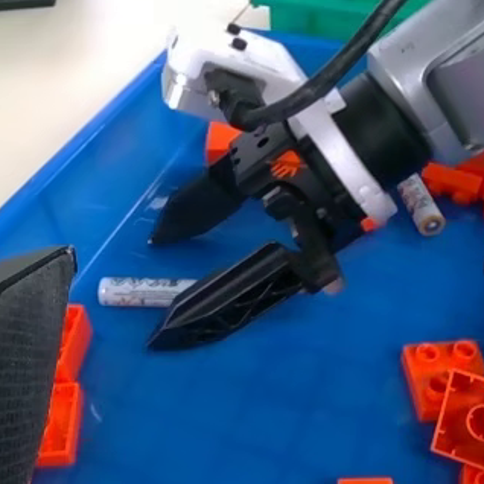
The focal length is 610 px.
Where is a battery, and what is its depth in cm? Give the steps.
Pixel: (116, 291)
Endpoints: (98, 292), (180, 292)
Size in the image = 180 − 98 = 82 px
Real size ≈ 3.7 cm
Distance = focal length × real size ÷ size in the image = 610 × 3.7 ÷ 82 = 27.5 cm
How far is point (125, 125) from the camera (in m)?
0.305
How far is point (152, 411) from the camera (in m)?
0.235
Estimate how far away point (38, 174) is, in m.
0.260
